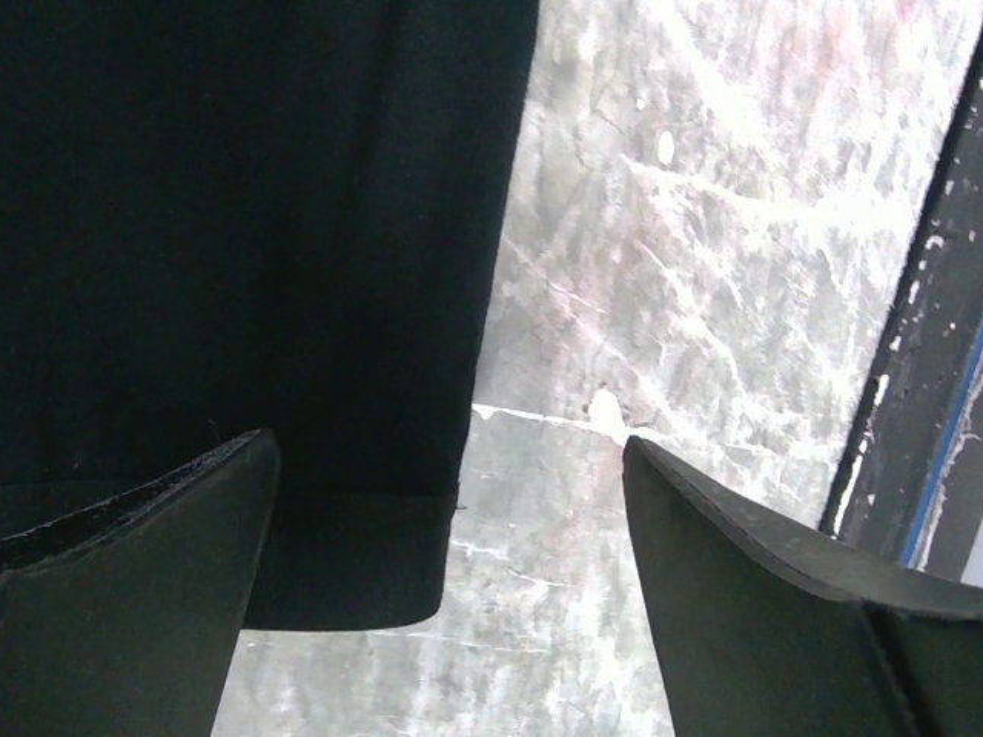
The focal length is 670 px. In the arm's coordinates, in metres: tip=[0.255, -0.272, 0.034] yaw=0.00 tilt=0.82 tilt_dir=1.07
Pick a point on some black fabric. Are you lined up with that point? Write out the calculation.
Black fabric: pixel (166, 192)
Going straight down, the gripper lands at: (410, 425)
Gap right in the image ≈ -0.053 m
Gap up in the image ≈ 0.055 m
Image right, in the arm's axes = (cos(yaw), sin(yaw)) = (cos(0.00), sin(0.00)) = (1.000, 0.000)
Image up, in the arm's axes = (-sin(yaw), cos(yaw)) = (0.000, 1.000)
Move = gap right × image right + gap up × image up = -0.053 × (1.000, 0.000) + 0.055 × (0.000, 1.000) = (-0.053, 0.055) m
Goal = tip + move = (0.255, -0.272) + (-0.053, 0.055) = (0.202, -0.217) m
Distance to move = √((-0.053)² + 0.055²) = 0.076 m
Lined up (within 0.02 m)? 0.076 ≥ 0.02, so no
